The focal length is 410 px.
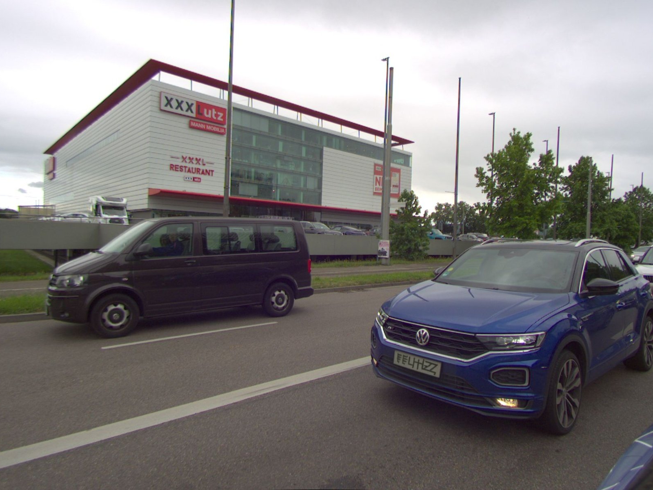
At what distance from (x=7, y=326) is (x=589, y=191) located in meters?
49.1

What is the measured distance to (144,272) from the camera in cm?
657

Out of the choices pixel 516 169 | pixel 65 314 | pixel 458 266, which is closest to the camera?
pixel 458 266

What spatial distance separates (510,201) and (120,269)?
3256 centimetres

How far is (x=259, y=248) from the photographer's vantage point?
798 centimetres

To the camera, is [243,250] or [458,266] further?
[243,250]

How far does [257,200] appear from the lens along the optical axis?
76.8 meters

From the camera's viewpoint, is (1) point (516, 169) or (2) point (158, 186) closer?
(1) point (516, 169)

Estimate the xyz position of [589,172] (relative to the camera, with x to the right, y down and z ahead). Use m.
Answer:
(27.99, -7.39, 43.45)

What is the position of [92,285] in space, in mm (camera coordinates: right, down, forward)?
(-3568, 594, 6128)

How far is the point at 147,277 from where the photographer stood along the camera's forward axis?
21.6ft

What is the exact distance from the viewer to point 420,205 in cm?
2410

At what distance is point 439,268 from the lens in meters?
4.96

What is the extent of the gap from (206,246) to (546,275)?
5343 mm

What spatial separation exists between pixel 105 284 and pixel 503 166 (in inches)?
1308

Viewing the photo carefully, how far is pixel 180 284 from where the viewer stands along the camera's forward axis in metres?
6.89

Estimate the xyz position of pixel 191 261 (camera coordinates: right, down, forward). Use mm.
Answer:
(-2354, 285, 7019)

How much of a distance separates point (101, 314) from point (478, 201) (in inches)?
1321

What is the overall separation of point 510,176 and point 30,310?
33.6 metres

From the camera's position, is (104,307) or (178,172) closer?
(104,307)

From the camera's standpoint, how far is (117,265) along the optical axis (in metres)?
6.38

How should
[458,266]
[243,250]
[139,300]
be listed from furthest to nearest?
[243,250] > [139,300] > [458,266]

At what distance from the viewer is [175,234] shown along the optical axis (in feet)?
23.9
